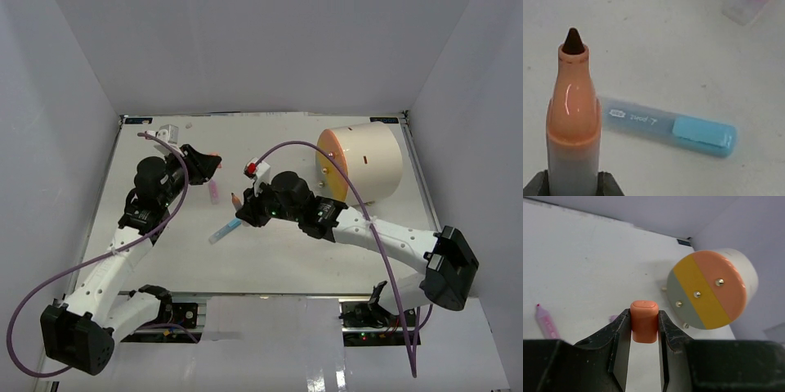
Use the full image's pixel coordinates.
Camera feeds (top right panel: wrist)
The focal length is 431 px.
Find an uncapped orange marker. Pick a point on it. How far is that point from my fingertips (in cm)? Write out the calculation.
Where the fingertips would meet: at (575, 183), depth ≈ 14.9 cm
Uncapped orange marker: at (571, 154), depth ≈ 11.3 cm
Forward = object depth − fingertip depth = 11.3 − 14.9 = -3.6 cm
Right of the fingertips ≈ 0.1 cm
Down from the fingertips ≈ -1.2 cm
Straight-line distance = √(forward² + right² + down²) = √((-3.6)² + 0.1² + (-1.2)²) = 3.8 cm
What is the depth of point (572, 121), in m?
0.106
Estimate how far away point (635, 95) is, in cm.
35.4
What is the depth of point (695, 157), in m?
0.329
